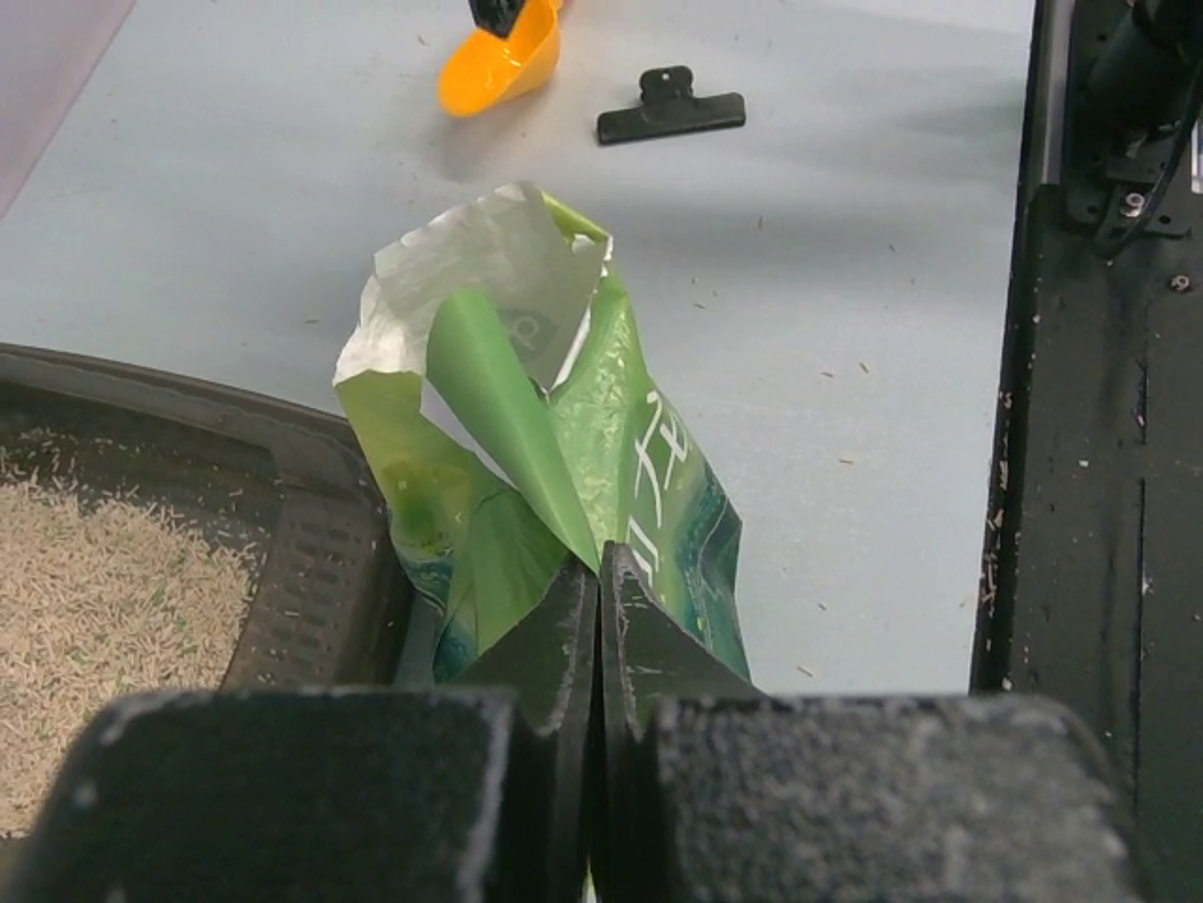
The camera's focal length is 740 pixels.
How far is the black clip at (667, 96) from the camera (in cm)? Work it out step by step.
Physical size ≈ 4.8 cm
Edge pixels: (663, 68), (673, 135)
Apparent size = √((673 - 663)² + (135 - 68)²) = 68 px
Distance from the camera = focal length · physical size / apparent size = 740 · 4.8 / 68 = 52.2 cm
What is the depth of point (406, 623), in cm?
37.4
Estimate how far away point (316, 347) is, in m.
0.473
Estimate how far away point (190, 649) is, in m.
0.406
